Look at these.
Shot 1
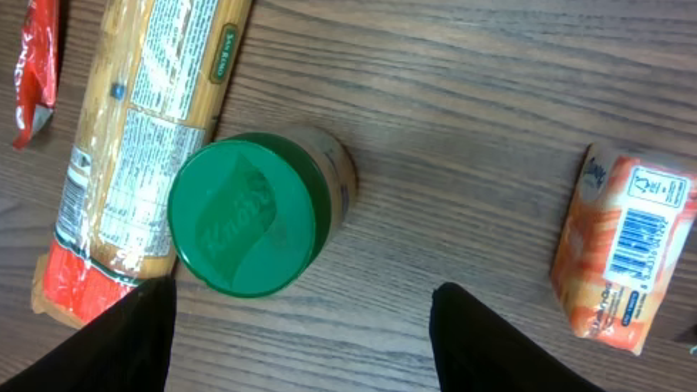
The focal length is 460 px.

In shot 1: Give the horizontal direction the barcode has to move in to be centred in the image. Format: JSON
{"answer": "left"}
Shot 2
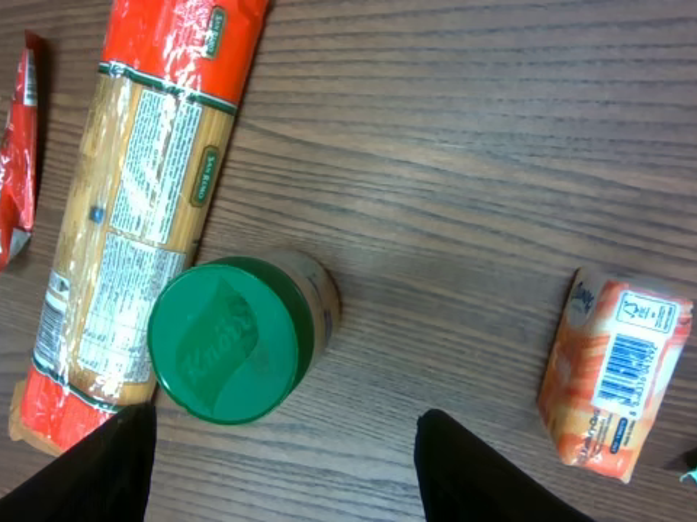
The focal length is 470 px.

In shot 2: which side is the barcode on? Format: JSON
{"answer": "right"}
